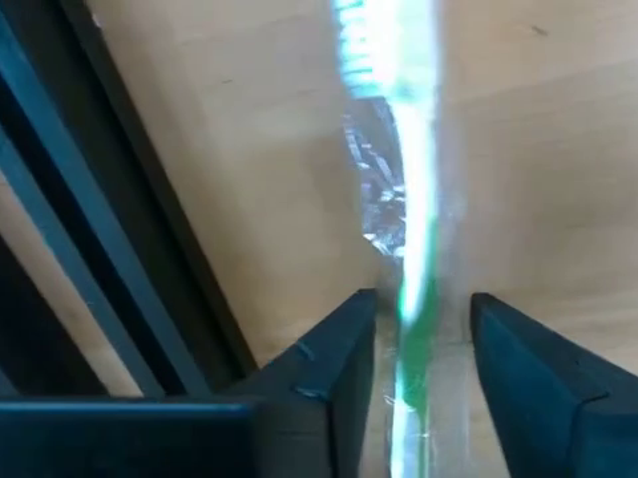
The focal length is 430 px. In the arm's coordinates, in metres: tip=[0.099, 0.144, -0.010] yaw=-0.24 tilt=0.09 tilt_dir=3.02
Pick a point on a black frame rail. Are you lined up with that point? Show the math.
Black frame rail: at (104, 199)
Where the gripper would land: (425, 317)
Gap right in the picture ≈ -0.062 m
Gap up in the picture ≈ 0.035 m
Picture right, in the arm's axes = (cos(yaw), sin(yaw)) = (cos(-0.24), sin(-0.24)) = (0.971, -0.238)
Picture up, in the arm's axes = (-sin(yaw), cos(yaw)) = (0.238, 0.971)
Move = gap right * picture right + gap up * picture up = -0.062 * (0.971, -0.238) + 0.035 * (0.238, 0.971) = (-0.052, 0.049) m
Target = tip + move = (0.099, 0.144) + (-0.052, 0.049) = (0.047, 0.193) m
Distance to move = sqrt((-0.052)^2 + 0.049^2) = 0.071 m
Lined up (within 0.02 m)? 0.071 >= 0.02, so no
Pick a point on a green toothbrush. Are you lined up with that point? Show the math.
Green toothbrush: at (416, 264)
Where the gripper would land: (425, 317)
Gap right in the picture ≈ -0.003 m
Gap up in the picture ≈ 0.019 m
Picture right, in the arm's axes = (cos(yaw), sin(yaw)) = (cos(-0.24), sin(-0.24)) = (0.971, -0.238)
Picture up, in the arm's axes = (-sin(yaw), cos(yaw)) = (0.238, 0.971)
Move = gap right * picture right + gap up * picture up = -0.003 * (0.971, -0.238) + 0.019 * (0.238, 0.971) = (0.002, 0.019) m
Target = tip + move = (0.099, 0.144) + (0.002, 0.019) = (0.101, 0.163) m
Distance to move = sqrt(0.002^2 + 0.019^2) = 0.019 m
Lined up (within 0.02 m)? 0.019 < 0.02, so yes
